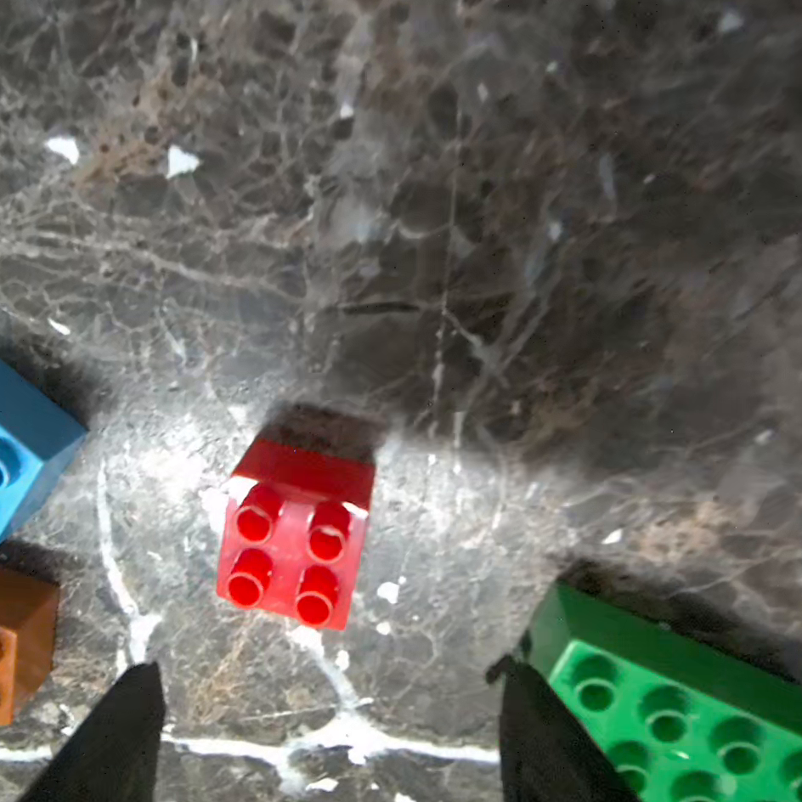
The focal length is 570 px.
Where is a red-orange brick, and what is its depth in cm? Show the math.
Position in the image: (294, 540)
Edges: (226, 517), (362, 550)
Apparent span = √((362 − 226)² + (550 − 517)²) = 140 px
Real span ≈ 3.0 cm
Distance from the camera = focal length × real span ÷ apparent span = 570 × 3.0 ÷ 140 = 12.2 cm
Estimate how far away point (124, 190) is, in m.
0.134
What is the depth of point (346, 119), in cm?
12.2
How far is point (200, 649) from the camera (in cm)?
16.6
